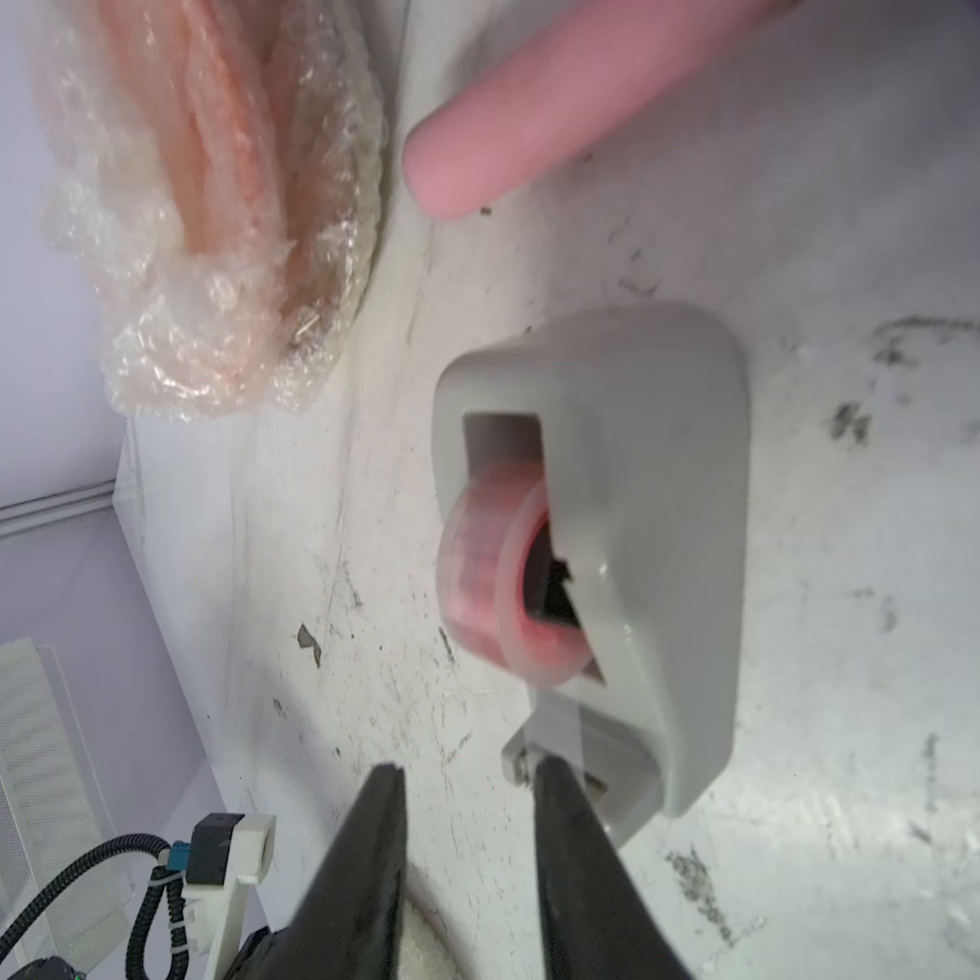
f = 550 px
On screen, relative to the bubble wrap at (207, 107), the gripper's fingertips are lower.
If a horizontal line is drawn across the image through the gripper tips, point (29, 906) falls below it.
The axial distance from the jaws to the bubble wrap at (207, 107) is 4.4 inches.
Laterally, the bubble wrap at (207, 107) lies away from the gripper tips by 2.8 inches left.
